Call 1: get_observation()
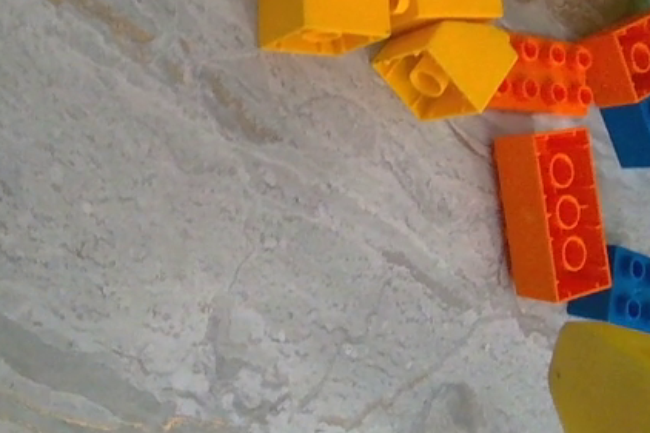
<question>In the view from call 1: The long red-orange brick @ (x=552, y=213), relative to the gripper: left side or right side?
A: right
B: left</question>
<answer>A</answer>
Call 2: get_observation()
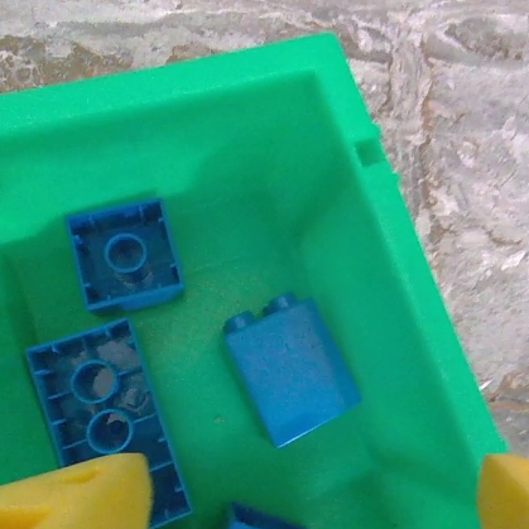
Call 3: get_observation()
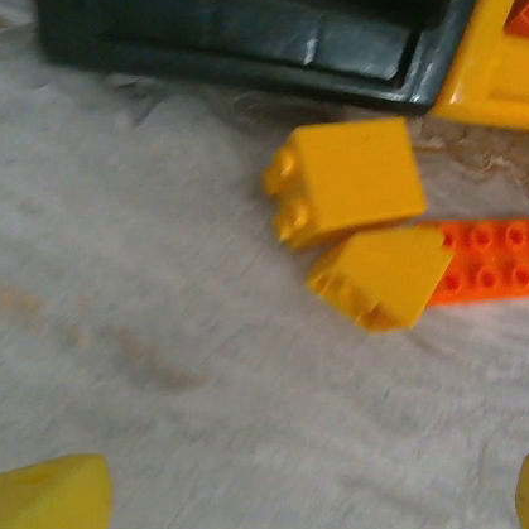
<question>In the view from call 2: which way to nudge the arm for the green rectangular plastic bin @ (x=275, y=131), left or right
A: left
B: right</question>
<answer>A</answer>
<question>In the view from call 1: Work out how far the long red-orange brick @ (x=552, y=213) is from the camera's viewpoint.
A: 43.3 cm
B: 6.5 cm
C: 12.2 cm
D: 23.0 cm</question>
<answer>D</answer>
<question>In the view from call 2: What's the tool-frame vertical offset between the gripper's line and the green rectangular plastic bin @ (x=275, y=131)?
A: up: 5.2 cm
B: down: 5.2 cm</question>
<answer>A</answer>
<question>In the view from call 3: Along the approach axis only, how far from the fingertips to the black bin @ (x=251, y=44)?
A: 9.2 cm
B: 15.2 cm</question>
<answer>A</answer>
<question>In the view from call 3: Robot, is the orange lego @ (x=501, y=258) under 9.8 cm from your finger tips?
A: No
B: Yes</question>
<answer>A</answer>
